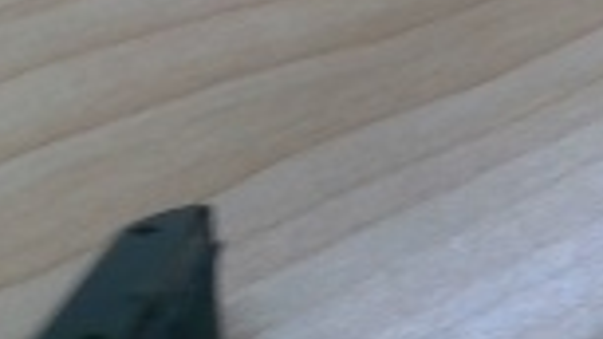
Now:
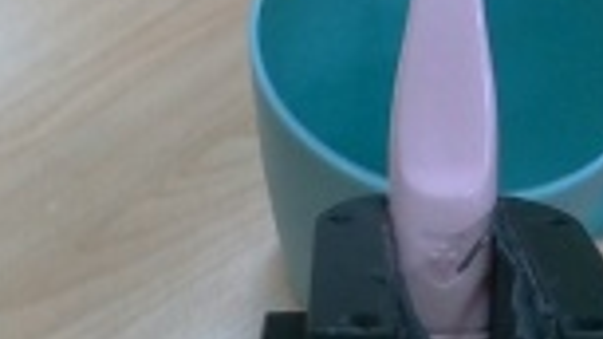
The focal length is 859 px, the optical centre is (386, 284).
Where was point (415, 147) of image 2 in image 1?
moved
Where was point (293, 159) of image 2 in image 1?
out of view
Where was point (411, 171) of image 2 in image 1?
moved
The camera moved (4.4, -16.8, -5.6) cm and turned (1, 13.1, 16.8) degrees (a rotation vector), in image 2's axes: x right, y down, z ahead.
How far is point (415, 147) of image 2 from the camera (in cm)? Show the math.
Same point in image 1: it moved, so can't triangulate
Estimated depth: about 9.0 cm
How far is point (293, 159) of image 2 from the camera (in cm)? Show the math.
Same point in image 1: out of view, so can't triangulate
Estimated depth: about 18.0 cm
